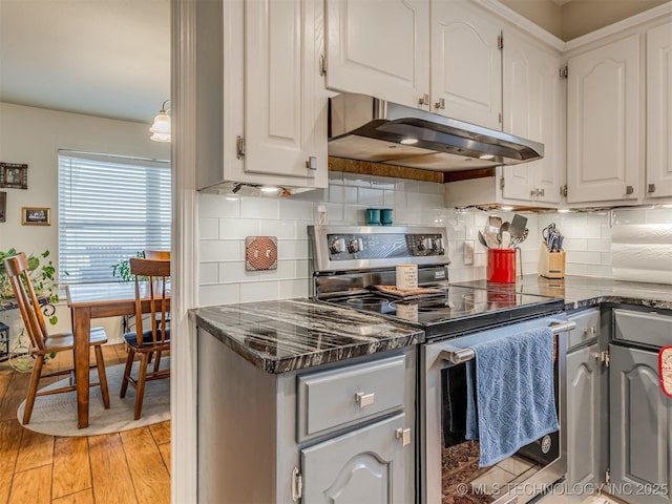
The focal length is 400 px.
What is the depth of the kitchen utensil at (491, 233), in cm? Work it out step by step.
Endpoints: (493, 215), (491, 247)
Real size ≈ 19.4 cm
Apparent size = √((493 - 491)² + (247 - 215)²) = 32 px
Depth = focal length · real size / apparent size = 400 · 19.4 / 32 = 242.5 cm
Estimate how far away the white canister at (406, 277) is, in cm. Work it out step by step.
Endpoints: (406, 264), (406, 290)
Real size ≈ 11.2 cm
Apparent size = 290 - 264 = 26 px
Depth = focal length · real size / apparent size = 400 · 11.2 / 26 = 172.3 cm
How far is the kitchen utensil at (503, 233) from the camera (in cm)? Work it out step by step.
Endpoints: (504, 221), (505, 248)
Real size ≈ 15.6 cm
Apparent size = √((505 - 504)² + (248 - 221)²) = 27 px
Depth = focal length · real size / apparent size = 400 · 15.6 / 27 = 231.1 cm
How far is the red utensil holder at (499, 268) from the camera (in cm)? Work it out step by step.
Endpoints: (501, 248), (501, 284)
Real size ≈ 19.3 cm
Apparent size = 284 - 248 = 36 px
Depth = focal length · real size / apparent size = 400 · 19.3 / 36 = 214.4 cm
